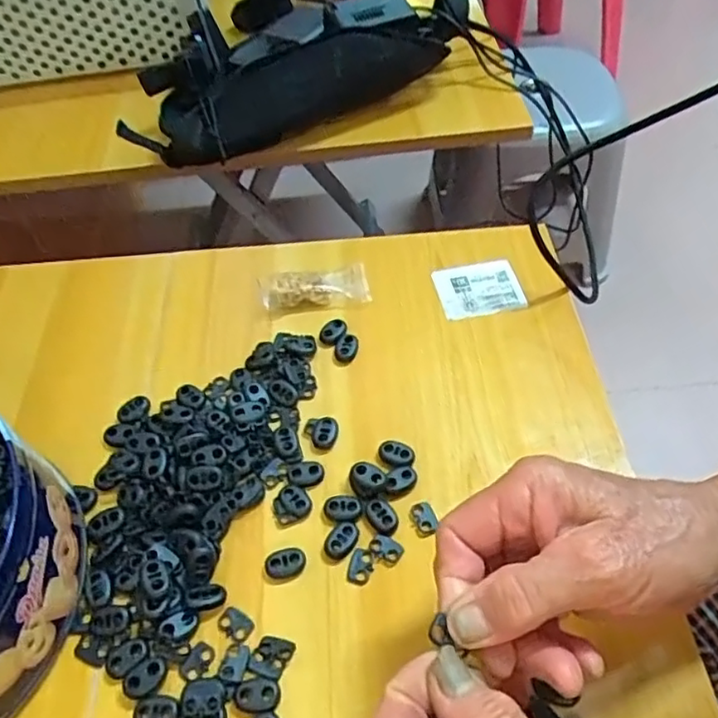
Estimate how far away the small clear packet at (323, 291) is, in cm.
46.3
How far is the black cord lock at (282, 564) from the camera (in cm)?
34.2
